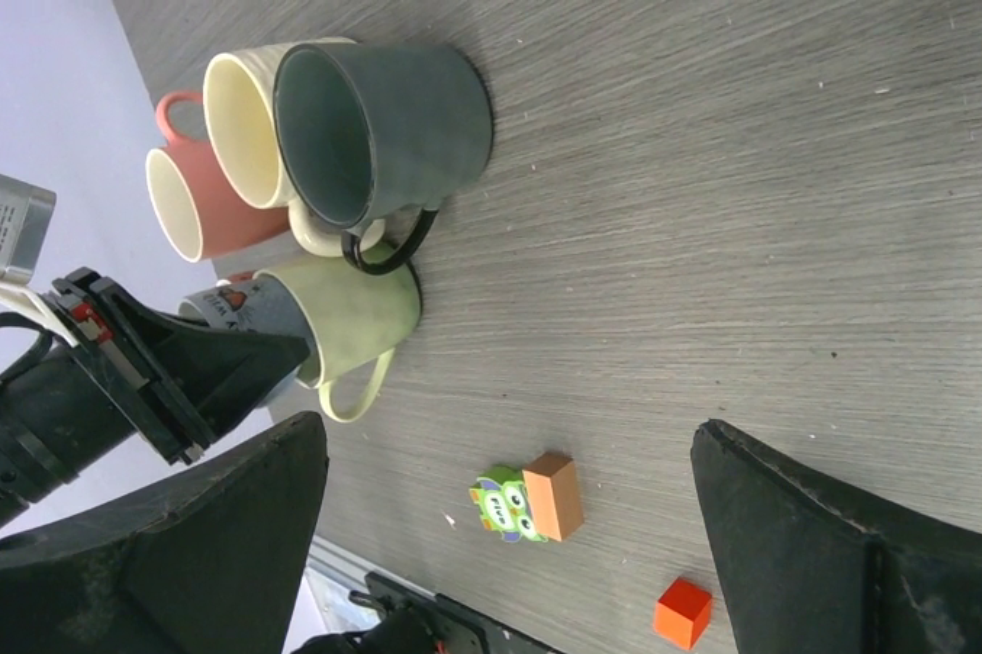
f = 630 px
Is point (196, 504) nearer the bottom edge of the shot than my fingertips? yes
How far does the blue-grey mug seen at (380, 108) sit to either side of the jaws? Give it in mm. left by 61 millimeters
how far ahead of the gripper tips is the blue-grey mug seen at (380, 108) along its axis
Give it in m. 0.193 meters
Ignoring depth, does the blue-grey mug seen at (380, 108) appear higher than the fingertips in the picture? yes
